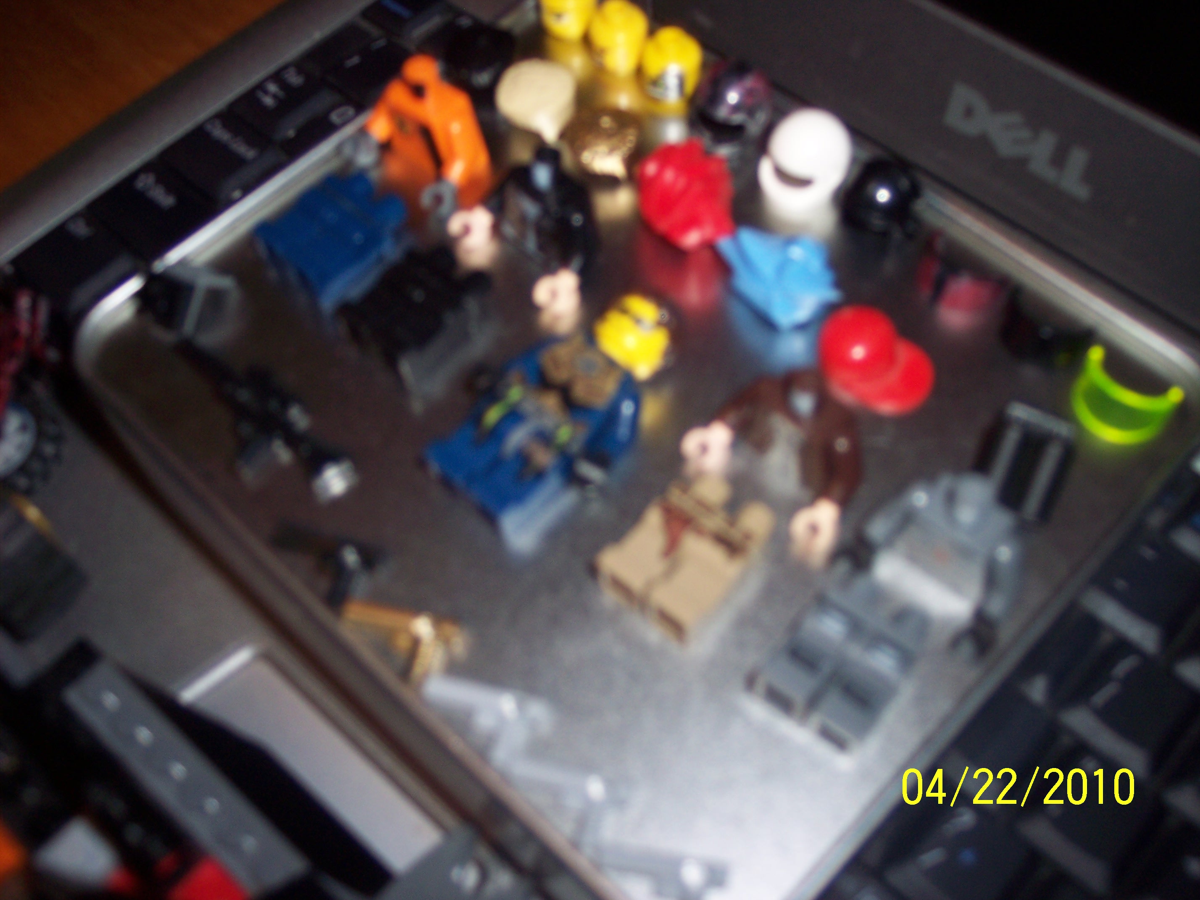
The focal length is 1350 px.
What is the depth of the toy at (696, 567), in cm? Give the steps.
Edges: (726, 481), (632, 606)
True span: about 2.3 cm
Span in the image = sqrt((726 - 632)^2 + (606 - 481)^2) = 156 px
Distance = focal length * true span / span in the image = 1350 * 2.3 / 156 = 19.9 cm
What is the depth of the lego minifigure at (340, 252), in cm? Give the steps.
Edges: (399, 197), (307, 290)
True span: about 2.2 cm
Span in the image = sqrt((399 - 307)^2 + (290 - 197)^2) = 131 px
Distance = focal length * true span / span in the image = 1350 * 2.2 / 131 = 22.7 cm
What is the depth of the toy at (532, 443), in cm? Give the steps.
Edges: (471, 500), (614, 362)
True span: about 2.9 cm
Span in the image = sqrt((614 - 471)^2 + (500 - 362)^2) = 199 px
Distance = focal length * true span / span in the image = 1350 * 2.9 / 199 = 19.7 cm
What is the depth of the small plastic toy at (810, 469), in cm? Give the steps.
Edges: (682, 438), (832, 549)
True span: about 2.8 cm
Span in the image = sqrt((832 - 682)^2 + (549 - 438)^2) = 187 px
Distance = focal length * true span / span in the image = 1350 * 2.8 / 187 = 20.2 cm
